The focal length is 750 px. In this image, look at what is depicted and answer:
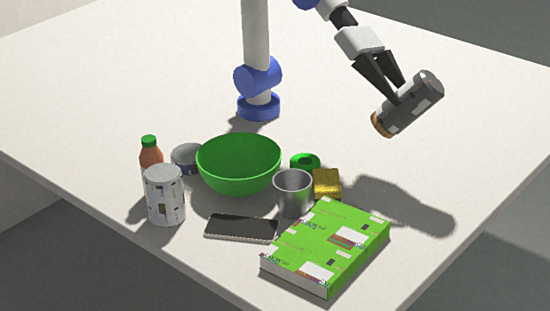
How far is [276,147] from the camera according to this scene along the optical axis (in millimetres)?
1584

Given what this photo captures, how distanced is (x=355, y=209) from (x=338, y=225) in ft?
0.20

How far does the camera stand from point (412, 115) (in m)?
1.47

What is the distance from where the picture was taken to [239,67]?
1762 mm

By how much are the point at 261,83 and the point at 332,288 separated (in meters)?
0.62

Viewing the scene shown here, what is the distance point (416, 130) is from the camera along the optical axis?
1764 millimetres

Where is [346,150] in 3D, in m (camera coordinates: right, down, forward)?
(0.160, -0.011, 1.699)

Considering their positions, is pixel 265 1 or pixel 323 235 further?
pixel 265 1

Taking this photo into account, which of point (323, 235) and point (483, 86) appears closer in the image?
point (323, 235)

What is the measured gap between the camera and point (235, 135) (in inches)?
64.10

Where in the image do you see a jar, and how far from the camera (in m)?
[410,104], 1.450 m

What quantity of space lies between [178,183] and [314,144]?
401 mm

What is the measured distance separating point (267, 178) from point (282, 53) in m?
0.69

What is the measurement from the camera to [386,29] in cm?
222.8

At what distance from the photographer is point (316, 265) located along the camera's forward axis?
4.386 ft

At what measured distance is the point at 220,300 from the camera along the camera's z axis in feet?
7.22

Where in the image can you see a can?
(164,195)

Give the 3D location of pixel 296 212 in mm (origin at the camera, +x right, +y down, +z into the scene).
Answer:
(42, 113, 1484)

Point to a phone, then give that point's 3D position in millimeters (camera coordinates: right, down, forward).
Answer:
(242,228), at (-64, 143, 1464)
